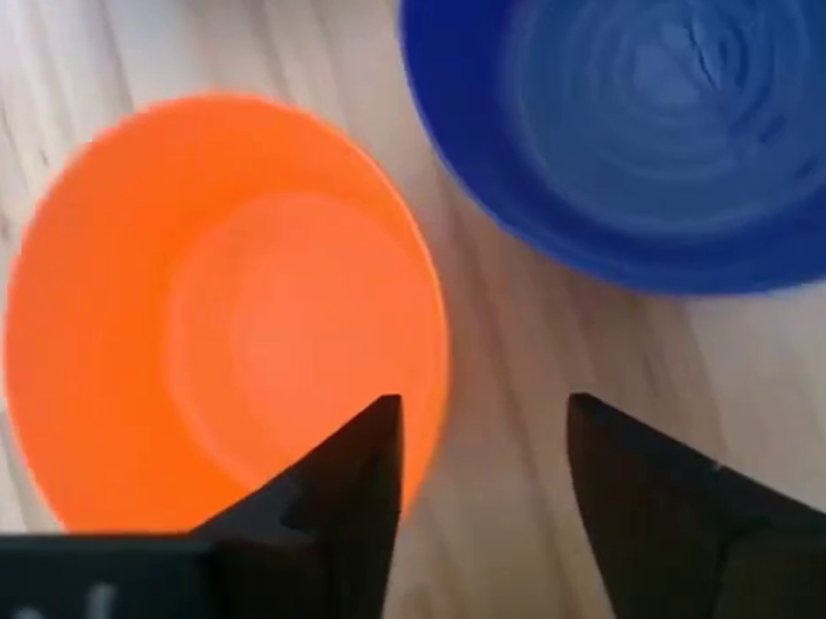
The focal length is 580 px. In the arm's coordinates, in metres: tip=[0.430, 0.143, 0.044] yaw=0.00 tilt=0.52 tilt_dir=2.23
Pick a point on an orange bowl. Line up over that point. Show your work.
Orange bowl: at (225, 304)
Where the gripper would land: (532, 405)
Offset right in the picture ~ -0.092 m
Offset up in the picture ~ 0.030 m
Picture right, in the arm's axes = (cos(yaw), sin(yaw)) = (cos(0.00), sin(0.00)) = (1.000, 0.000)
Picture up, in the arm's axes = (-sin(yaw), cos(yaw)) = (0.000, 1.000)
Move = offset right * picture right + offset up * picture up = -0.092 * (1.000, 0.000) + 0.030 * (0.000, 1.000) = (-0.092, 0.030) m
New position = tip + move = (0.430, 0.143) + (-0.092, 0.030) = (0.338, 0.173) m
Distance to move = sqrt((-0.092)**2 + 0.030**2) = 0.097 m
Lined up before moving (within 0.02 m)? 0.097 >= 0.02, so no
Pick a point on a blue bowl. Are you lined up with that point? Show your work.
Blue bowl: at (718, 144)
Where the gripper would land: (532, 405)
Offset right in the picture ~ 0.047 m
Offset up in the picture ~ 0.065 m
Picture right, in the arm's axes = (cos(yaw), sin(yaw)) = (cos(0.00), sin(0.00)) = (1.000, 0.000)
Picture up, in the arm's axes = (-sin(yaw), cos(yaw)) = (0.000, 1.000)
Move = offset right * picture right + offset up * picture up = 0.047 * (1.000, 0.000) + 0.065 * (0.000, 1.000) = (0.047, 0.065) m
New position = tip + move = (0.430, 0.143) + (0.047, 0.065) = (0.477, 0.208) m
Distance to move = sqrt(0.047**2 + 0.065**2) = 0.080 m
Lined up (within 0.02 m)? 0.080 >= 0.02, so no
